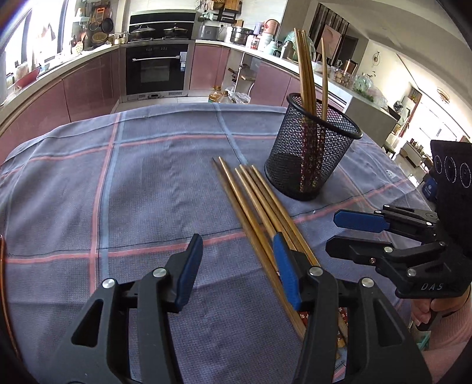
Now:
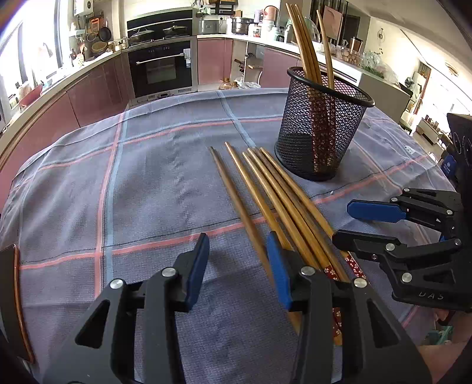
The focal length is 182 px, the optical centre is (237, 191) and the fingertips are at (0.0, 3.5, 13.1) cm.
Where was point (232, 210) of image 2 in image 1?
[224, 222]
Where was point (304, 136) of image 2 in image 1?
[294, 158]
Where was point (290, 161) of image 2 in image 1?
[278, 180]
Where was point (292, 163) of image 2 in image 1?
[280, 183]
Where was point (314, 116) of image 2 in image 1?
[305, 141]
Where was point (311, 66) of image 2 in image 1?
[308, 97]
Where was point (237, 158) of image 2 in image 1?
[229, 173]
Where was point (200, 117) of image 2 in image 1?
[196, 128]
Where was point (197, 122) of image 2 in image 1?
[193, 133]
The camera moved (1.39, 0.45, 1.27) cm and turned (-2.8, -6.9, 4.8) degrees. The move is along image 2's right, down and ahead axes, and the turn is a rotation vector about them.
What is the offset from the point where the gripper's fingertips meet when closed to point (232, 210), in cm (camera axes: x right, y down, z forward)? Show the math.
Same point in image 1: (224, 222)
Lens distortion: small
Corrected for the turn = (224, 222) rotated by (2.8, 6.9, -4.8) degrees = (248, 213)
Parallax in x = 248 − 232 = 16 px
Pixels from centre = 248 − 237 = 11 px
Depth = (focal length × move right − pixels from centre × move ahead) ÷ parallax = (182 × 1.39 − 11 × 1.27) ÷ 16 = (252.98 − 13.97) ÷ 16 = 239.01 ÷ 16 = 14.9 cm
Right of the camera = (x − centre x) × depth ÷ focal length = (232 − 237) × 14.9 ÷ 182 = -0.4 cm
Down from the camera = (y − centre y) × depth ÷ focal length = (210 − 191) × 14.9 ÷ 182 = 1.6 cm
From the fingertips = (right, down, depth) − fingertips = (-0.4, 1.6, 14.9) − (0.0, 3.5, 13.1) = (-0.4, -1.9, 1.8) cm
Between the fingers? no
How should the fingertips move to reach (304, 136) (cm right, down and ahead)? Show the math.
Same point in image 1: (294, 158)
Lens distortion: too large to triangulate
Depth by eye ≈ 15.3 cm
Right of the camera ≈ 6.2 cm
Down from the camera ≈ -5.0 cm
From the fingertips = (right, down, depth) − fingertips = (6.2, -5.0, 15.3) − (0.0, 3.5, 13.1) = (6.2, -8.5, 2.2) cm
Between the fingers? no
